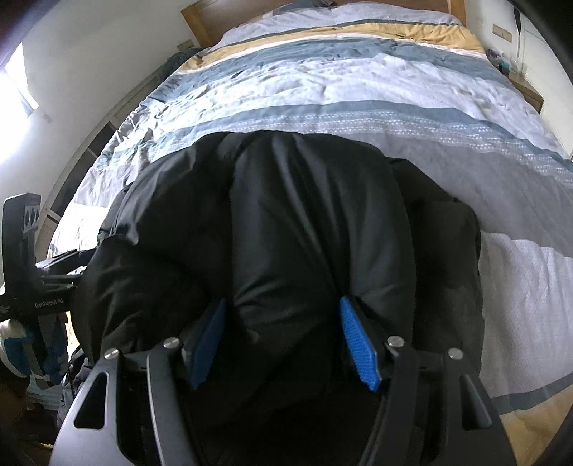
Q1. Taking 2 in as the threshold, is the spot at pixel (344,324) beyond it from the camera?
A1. yes

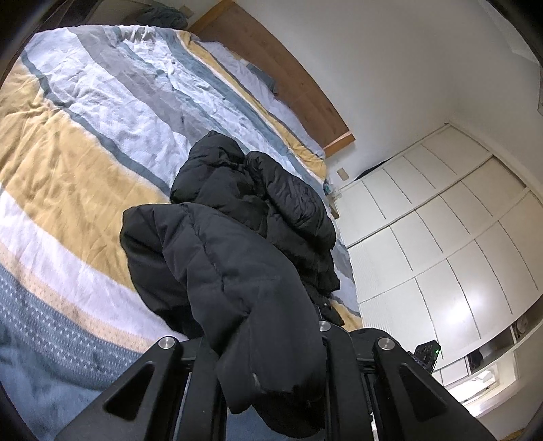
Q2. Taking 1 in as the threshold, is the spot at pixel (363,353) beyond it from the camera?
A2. yes

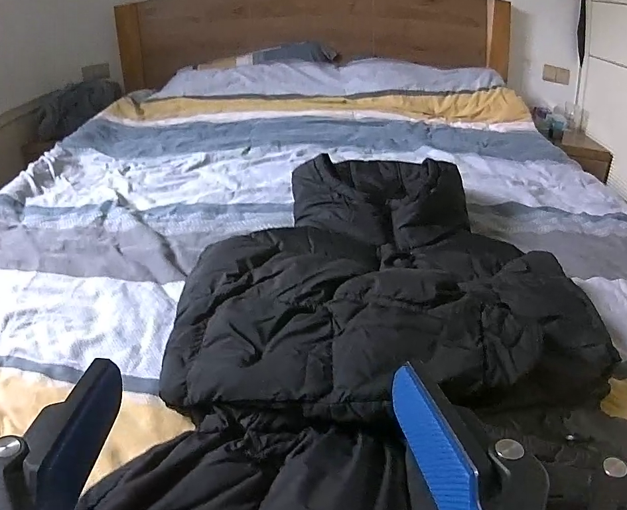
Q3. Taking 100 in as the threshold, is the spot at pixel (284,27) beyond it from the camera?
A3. no

